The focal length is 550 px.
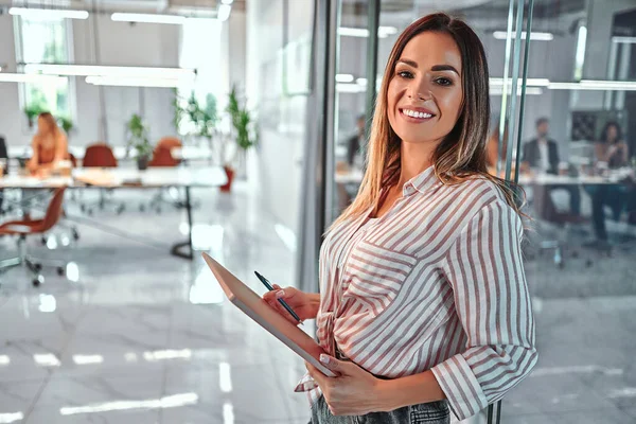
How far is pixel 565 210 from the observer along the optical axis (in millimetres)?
4375

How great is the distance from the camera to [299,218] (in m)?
4.21

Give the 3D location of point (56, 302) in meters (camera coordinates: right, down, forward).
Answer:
(-2.13, 0.74, 4.48)

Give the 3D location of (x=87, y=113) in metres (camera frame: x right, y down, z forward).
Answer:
(-4.76, -2.03, 11.36)

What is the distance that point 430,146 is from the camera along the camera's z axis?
1.16 metres

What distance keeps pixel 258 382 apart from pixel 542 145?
2877 mm

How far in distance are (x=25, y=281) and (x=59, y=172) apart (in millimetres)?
1561

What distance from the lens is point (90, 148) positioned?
8094 millimetres

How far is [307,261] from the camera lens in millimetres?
3949

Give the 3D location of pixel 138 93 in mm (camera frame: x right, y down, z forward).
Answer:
(-3799, -2499, 11625)

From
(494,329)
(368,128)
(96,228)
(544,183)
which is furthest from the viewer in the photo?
(96,228)

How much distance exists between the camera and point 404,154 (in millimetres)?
1236

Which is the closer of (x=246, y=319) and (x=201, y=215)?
(x=246, y=319)

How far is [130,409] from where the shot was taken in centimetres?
287

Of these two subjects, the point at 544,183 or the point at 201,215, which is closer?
the point at 544,183

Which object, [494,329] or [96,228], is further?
[96,228]

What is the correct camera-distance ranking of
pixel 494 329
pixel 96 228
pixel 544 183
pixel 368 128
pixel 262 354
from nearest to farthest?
pixel 494 329 → pixel 368 128 → pixel 262 354 → pixel 544 183 → pixel 96 228

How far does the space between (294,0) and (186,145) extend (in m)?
5.60

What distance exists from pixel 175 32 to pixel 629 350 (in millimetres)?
11396

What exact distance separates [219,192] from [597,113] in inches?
329

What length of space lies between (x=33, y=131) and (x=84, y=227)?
3689 mm

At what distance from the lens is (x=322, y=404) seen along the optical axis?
129cm

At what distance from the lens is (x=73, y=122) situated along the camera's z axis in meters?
11.3
